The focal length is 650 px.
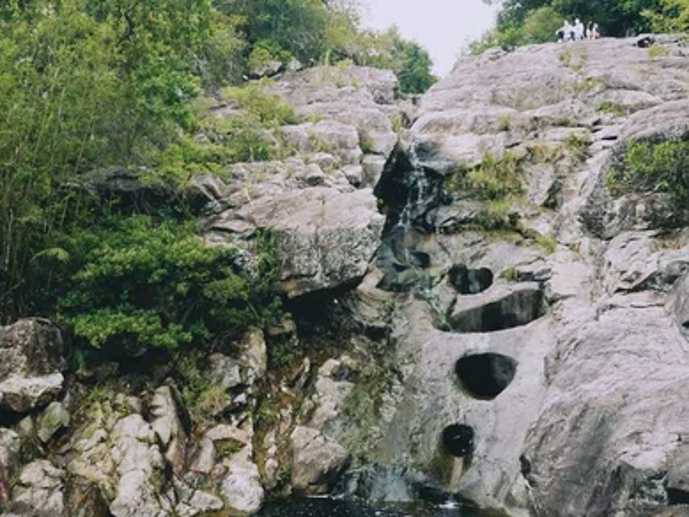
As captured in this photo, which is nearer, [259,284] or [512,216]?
[259,284]

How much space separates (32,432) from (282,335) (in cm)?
611

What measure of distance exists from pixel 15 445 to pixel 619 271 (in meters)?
12.5

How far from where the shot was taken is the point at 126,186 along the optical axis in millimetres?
15904

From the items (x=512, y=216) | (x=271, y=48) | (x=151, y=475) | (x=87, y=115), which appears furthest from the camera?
(x=271, y=48)

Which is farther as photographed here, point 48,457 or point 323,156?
point 323,156

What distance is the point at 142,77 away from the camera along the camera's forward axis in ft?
50.5

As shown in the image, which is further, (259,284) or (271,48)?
(271,48)

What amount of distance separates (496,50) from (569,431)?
92.7 ft

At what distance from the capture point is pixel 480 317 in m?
17.2

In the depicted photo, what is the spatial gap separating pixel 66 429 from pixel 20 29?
8.52 m

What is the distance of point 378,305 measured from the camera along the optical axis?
1869cm

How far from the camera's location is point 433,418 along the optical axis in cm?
1490

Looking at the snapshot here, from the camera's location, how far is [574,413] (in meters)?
10.9

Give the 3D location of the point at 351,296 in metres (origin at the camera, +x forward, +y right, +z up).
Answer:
(18.58, 0.19, -1.07)

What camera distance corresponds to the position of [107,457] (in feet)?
39.2

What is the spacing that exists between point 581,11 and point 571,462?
36591mm

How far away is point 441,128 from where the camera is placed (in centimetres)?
2518

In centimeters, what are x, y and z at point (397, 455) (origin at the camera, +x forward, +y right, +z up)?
(1436, 114, -426)

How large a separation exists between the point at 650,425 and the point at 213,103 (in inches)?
748

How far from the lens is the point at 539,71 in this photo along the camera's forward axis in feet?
91.4

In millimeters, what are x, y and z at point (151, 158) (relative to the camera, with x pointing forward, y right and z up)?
(16049, -4831, 2507)

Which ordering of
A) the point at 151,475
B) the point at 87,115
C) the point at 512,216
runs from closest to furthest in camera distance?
the point at 151,475 < the point at 87,115 < the point at 512,216
